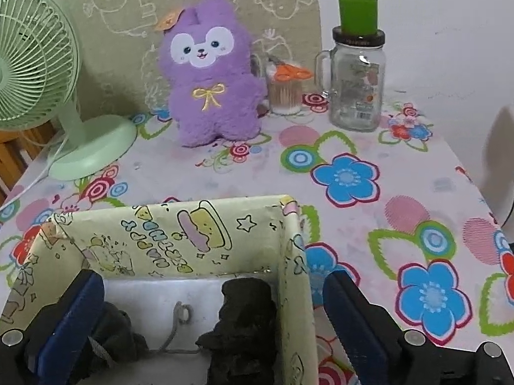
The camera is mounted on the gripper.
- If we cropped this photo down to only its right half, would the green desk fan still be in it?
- No.
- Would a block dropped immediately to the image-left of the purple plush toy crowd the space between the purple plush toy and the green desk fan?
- Yes.
